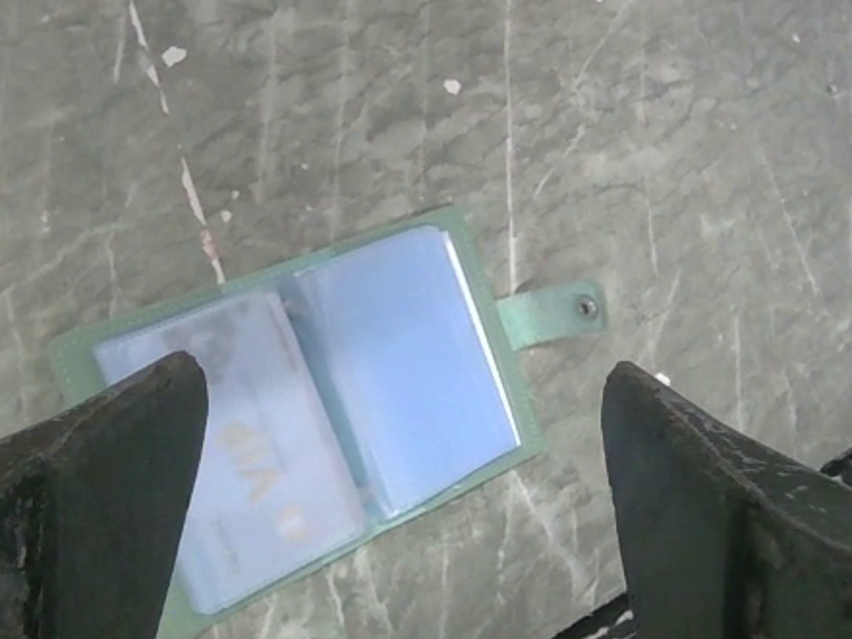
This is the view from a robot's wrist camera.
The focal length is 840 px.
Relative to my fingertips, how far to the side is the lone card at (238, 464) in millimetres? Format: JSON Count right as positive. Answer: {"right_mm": -59}
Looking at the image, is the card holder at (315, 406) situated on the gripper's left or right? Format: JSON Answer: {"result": "left"}
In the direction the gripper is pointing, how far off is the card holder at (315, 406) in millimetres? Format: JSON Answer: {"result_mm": 67}
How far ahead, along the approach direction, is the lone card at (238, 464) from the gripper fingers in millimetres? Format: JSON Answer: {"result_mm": 44}
